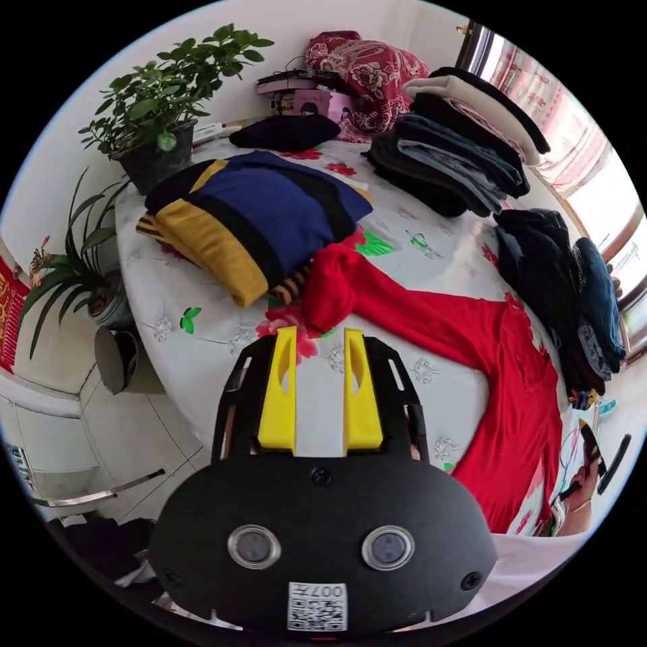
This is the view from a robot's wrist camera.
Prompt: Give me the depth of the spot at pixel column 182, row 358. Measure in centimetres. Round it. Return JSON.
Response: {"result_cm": 20}

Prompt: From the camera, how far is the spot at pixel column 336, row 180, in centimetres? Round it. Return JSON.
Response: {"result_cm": 27}

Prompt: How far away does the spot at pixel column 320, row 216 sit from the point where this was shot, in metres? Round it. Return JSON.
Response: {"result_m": 0.22}

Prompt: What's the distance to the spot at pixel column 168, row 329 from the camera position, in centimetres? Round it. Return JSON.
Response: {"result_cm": 21}

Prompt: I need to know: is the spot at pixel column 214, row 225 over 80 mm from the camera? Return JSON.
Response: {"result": true}

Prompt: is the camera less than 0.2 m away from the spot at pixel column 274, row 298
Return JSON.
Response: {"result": false}

